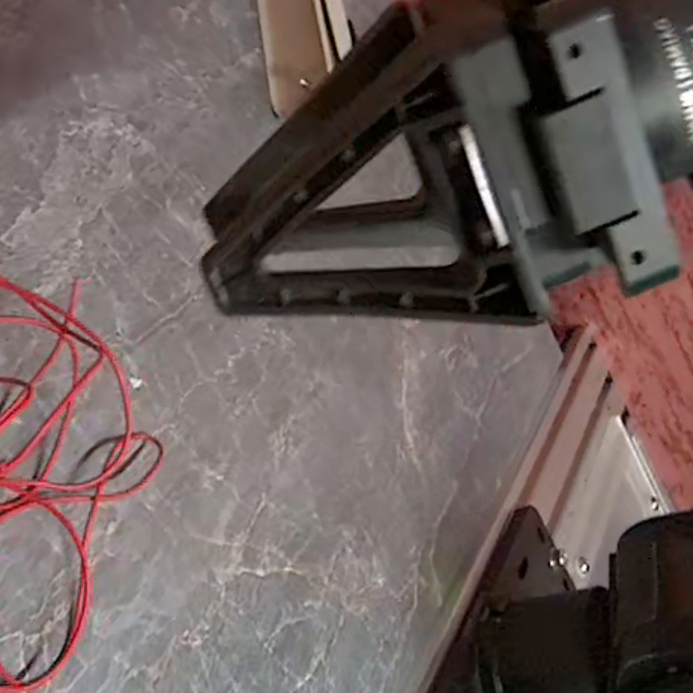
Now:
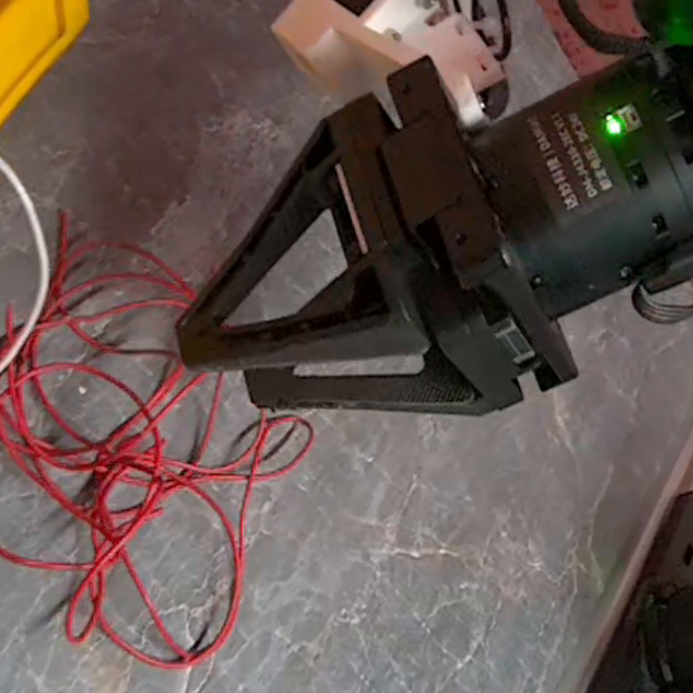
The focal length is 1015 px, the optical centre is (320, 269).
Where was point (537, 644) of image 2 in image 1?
[376, 659]
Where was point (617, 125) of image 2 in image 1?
moved
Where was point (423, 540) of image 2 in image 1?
[269, 558]
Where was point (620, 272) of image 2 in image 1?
moved
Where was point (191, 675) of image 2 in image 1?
out of view
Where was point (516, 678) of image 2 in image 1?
out of view
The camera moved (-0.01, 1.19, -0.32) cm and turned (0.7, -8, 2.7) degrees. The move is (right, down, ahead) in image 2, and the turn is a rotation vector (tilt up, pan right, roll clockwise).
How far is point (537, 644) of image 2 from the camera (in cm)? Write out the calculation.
Same point in image 1: (376, 659)
Lens distortion: small, but non-square pixels can throw off triangulation
Depth ≈ 46.0 cm
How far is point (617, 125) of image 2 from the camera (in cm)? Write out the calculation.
Same point in image 1: it moved, so can't triangulate
Depth ≈ 27.3 cm
